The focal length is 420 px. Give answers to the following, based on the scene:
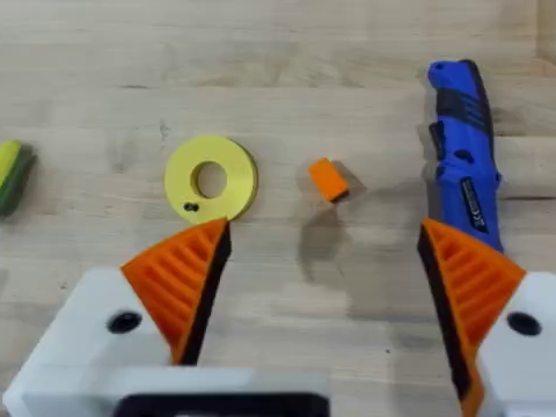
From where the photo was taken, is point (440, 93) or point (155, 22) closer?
point (440, 93)

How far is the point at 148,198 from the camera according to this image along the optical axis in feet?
1.481

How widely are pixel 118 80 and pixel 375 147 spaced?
10.97 inches

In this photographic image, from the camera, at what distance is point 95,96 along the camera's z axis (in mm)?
464

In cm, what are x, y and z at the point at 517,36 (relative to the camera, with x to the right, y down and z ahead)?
(23.2, -16.8, 39.1)

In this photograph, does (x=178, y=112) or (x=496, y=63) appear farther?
(x=178, y=112)

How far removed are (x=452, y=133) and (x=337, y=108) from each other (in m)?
0.115

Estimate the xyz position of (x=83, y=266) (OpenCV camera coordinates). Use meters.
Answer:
(-0.201, 0.061, 0.462)

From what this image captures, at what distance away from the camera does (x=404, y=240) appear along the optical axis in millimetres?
406

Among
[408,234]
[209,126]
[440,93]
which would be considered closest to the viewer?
[440,93]

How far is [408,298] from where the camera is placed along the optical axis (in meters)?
0.404

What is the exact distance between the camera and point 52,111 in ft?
1.549

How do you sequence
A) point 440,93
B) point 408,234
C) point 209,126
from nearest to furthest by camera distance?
point 440,93 → point 408,234 → point 209,126

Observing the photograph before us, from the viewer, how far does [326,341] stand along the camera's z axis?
41.7 cm

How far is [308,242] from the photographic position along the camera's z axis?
422mm

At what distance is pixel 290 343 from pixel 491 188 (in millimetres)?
241

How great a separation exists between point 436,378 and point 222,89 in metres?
0.356

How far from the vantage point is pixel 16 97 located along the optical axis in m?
0.480

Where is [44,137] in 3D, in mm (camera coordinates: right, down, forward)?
(-248, -76, 473)

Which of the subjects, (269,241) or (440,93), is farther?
(269,241)

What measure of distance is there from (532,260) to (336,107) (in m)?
0.240

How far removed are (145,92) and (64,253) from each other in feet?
0.622

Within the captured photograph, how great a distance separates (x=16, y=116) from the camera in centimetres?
47.9
